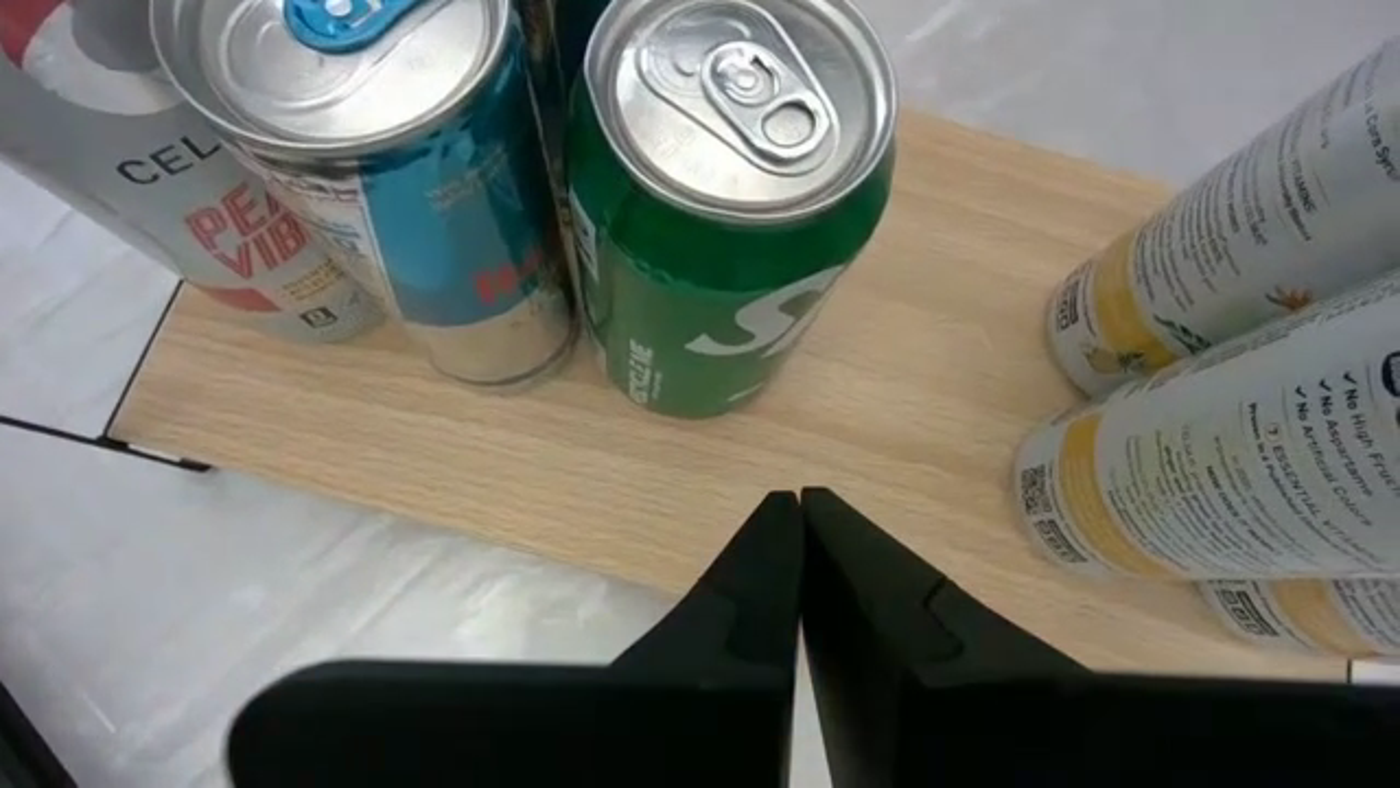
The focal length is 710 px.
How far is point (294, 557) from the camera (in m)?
0.252
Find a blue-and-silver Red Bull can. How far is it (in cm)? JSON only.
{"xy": [362, 95], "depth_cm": 10.3}
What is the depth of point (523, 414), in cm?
22.6
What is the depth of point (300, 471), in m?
0.214
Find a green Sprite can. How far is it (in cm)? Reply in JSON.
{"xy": [731, 119], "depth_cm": 11.8}
